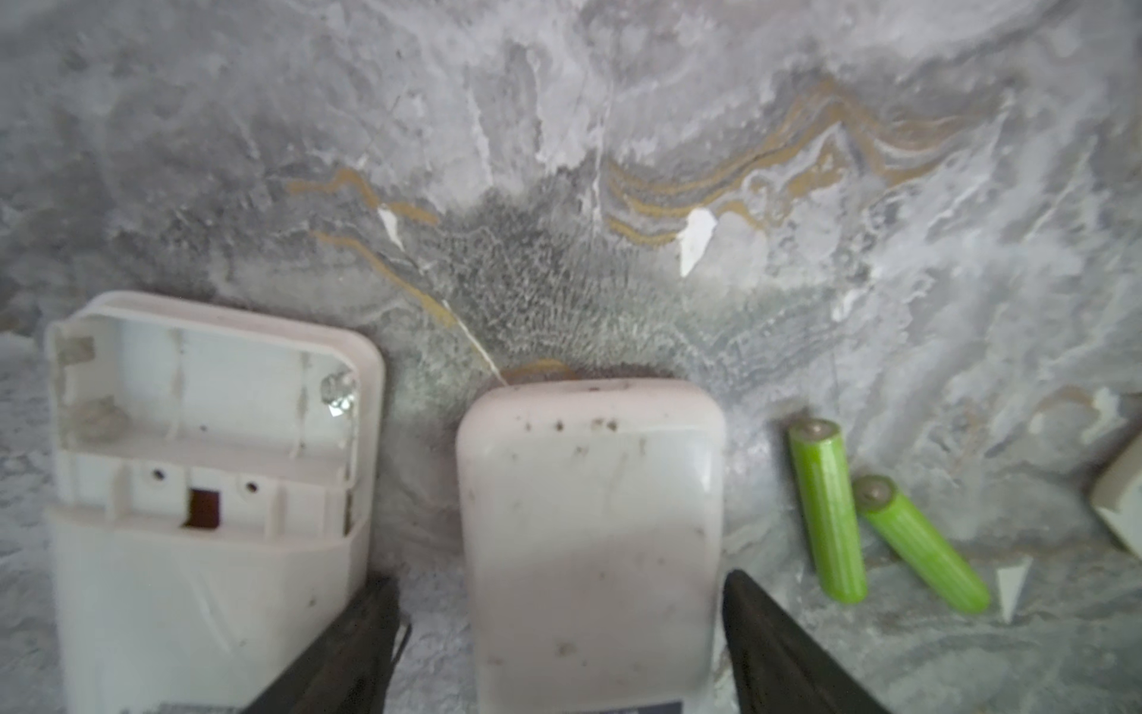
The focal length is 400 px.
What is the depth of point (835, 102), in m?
0.081
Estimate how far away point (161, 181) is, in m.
0.075
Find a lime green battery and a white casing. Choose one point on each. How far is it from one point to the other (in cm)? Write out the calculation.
Lime green battery: pixel (815, 435), depth ~ 9.1 cm
White casing: pixel (188, 405), depth ~ 7.8 cm
Gap across the image ~ 13.1 cm
Depth gap = 9.1 - 7.8 = 1.3 cm
Distance = sqrt(gap across the image**2 + depth gap**2) = sqrt(13.1**2 + 1.3**2) = 13.2 cm
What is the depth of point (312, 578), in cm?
7.7
